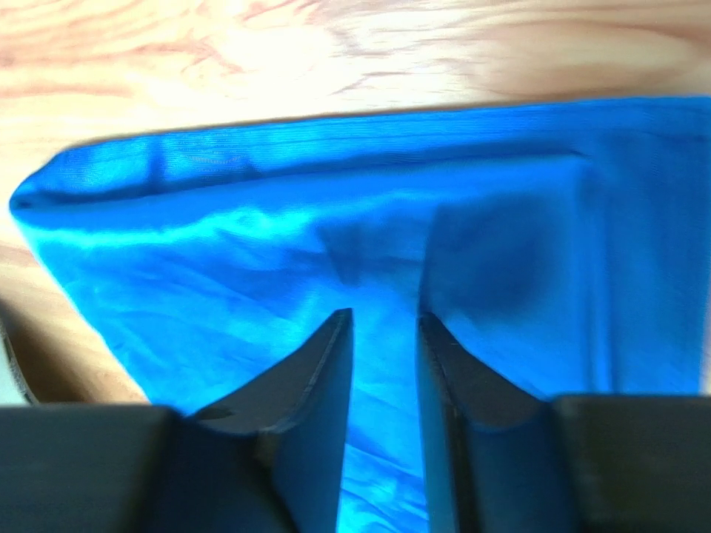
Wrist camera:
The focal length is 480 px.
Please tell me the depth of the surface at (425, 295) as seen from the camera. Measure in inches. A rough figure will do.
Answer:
The camera is 6 in from the surface at (425, 295).
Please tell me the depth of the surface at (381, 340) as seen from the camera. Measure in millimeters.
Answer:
I'd say 169 mm.
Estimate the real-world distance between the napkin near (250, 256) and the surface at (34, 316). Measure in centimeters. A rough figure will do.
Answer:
roughly 23 cm
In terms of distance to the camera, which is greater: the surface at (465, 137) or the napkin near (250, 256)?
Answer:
The napkin near (250, 256) is further.
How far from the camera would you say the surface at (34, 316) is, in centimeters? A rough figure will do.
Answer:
The depth is 31 cm.
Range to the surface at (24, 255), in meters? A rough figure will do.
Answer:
0.27 m from the camera.
